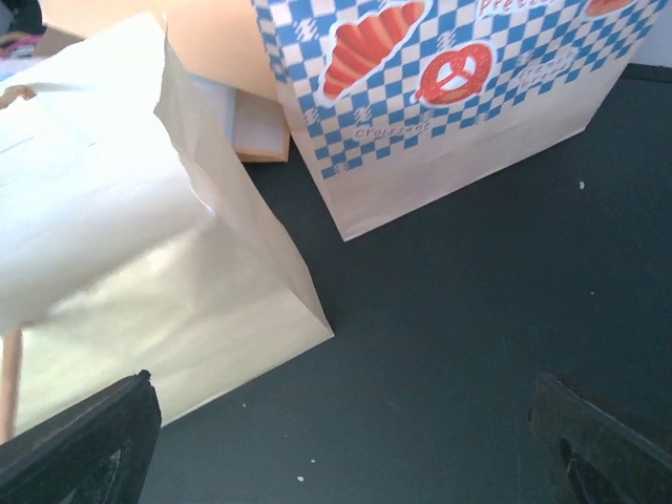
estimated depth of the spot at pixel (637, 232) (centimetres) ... 38.5
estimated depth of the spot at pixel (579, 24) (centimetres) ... 27.2
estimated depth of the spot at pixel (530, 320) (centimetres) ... 36.9
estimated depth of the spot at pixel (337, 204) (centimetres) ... 36.4
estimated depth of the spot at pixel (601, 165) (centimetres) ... 41.2
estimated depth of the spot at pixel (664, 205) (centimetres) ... 39.0
